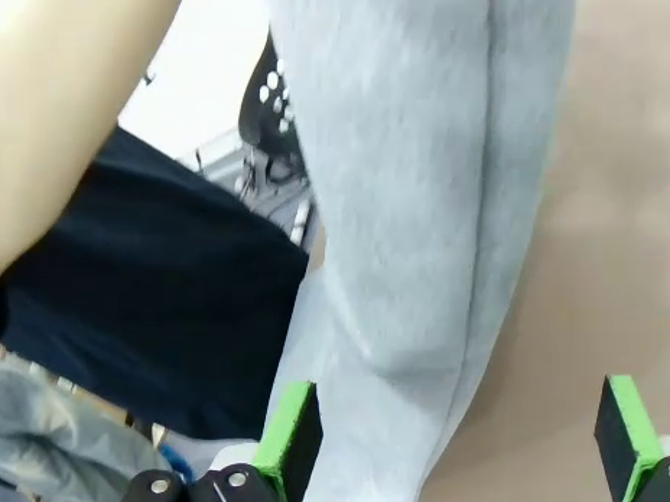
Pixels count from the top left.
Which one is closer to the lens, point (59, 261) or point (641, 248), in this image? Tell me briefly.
It's point (641, 248).

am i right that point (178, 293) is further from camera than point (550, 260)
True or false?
True

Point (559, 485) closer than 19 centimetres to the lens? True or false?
False

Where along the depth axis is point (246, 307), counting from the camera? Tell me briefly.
Maybe 63.2 centimetres.

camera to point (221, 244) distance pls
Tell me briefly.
62.6 centimetres, roughly.

